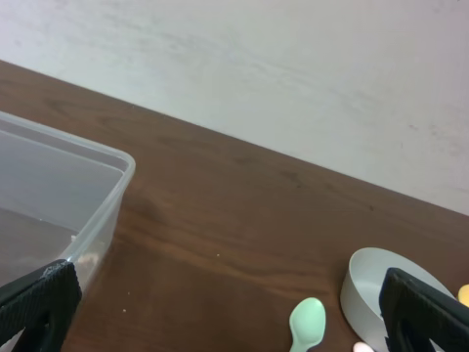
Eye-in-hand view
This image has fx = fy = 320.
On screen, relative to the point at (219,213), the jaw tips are lower.
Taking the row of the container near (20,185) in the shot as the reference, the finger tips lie below it.
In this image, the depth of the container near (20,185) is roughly 29.2 cm.
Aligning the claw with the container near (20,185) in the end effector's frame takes 19.2 cm left and 5.9 cm down.
